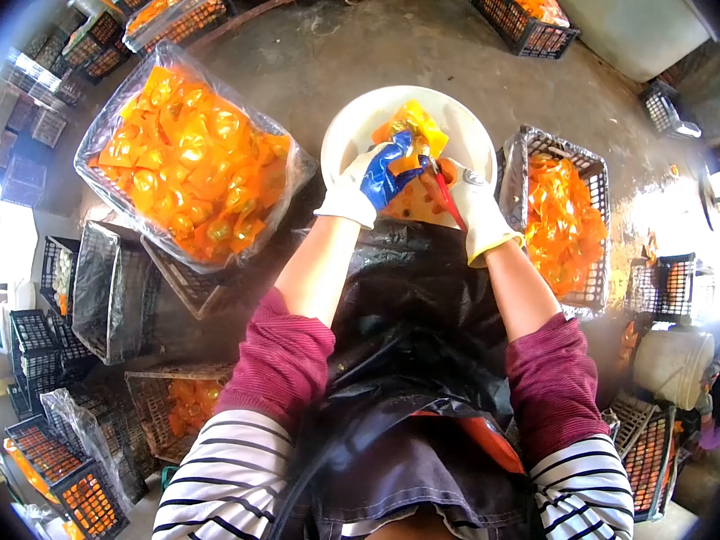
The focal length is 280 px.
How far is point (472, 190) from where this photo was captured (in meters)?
0.334

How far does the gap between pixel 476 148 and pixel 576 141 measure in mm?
706

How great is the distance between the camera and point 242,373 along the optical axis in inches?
8.85

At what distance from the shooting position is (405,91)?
443 millimetres

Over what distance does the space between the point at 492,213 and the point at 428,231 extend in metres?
0.108

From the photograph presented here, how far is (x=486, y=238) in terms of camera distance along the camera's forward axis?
0.324m

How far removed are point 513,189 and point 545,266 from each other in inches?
8.55

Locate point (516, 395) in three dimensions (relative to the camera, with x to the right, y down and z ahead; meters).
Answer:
(0.170, 0.139, 0.246)

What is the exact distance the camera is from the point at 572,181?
57.2cm

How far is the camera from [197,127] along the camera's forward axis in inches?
16.55

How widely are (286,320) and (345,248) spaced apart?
11.7 centimetres

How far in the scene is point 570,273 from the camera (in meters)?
0.584

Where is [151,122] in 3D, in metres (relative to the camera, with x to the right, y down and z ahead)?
(-0.418, -0.291, 0.376)

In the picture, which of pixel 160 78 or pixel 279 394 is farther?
pixel 160 78

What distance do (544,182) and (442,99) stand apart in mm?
335

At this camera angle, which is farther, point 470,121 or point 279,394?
point 470,121

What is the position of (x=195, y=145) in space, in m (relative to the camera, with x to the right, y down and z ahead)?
(-0.317, -0.236, 0.427)

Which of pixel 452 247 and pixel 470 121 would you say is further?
pixel 470 121

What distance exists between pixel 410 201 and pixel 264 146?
43.9 centimetres

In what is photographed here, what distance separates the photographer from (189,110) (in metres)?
0.401

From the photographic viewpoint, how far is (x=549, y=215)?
55.5 cm
